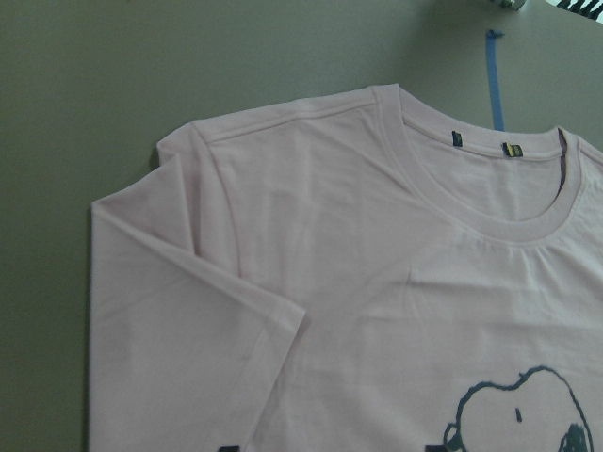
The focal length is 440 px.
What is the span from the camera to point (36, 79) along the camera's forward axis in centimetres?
23.5

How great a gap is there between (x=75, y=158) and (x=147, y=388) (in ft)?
0.41

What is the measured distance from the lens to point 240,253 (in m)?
0.25

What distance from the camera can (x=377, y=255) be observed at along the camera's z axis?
0.28 metres

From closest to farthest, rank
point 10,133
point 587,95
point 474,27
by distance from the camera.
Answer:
point 10,133 < point 474,27 < point 587,95

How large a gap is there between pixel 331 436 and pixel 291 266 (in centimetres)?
9.6

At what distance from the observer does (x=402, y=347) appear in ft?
0.88

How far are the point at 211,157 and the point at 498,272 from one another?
0.21 metres

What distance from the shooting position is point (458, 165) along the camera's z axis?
12.73 inches

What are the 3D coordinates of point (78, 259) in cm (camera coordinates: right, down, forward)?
(-11.2, 1.5, 22.0)

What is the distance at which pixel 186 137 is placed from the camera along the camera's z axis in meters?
0.26

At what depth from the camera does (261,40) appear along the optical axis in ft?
0.96

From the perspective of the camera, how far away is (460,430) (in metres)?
0.27

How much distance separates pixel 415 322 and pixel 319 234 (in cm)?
8.2

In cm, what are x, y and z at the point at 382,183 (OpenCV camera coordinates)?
(5.5, -3.1, 29.6)

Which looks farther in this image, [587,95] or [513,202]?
[587,95]

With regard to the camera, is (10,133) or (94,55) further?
(94,55)

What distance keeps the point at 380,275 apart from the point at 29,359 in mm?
193

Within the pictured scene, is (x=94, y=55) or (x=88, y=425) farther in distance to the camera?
(x=94, y=55)

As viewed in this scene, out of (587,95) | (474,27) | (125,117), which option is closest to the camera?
(125,117)

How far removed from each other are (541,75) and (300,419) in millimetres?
351

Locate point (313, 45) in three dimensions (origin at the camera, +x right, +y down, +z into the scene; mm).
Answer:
(8, -128, 305)

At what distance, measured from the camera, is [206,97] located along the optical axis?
10.53 inches
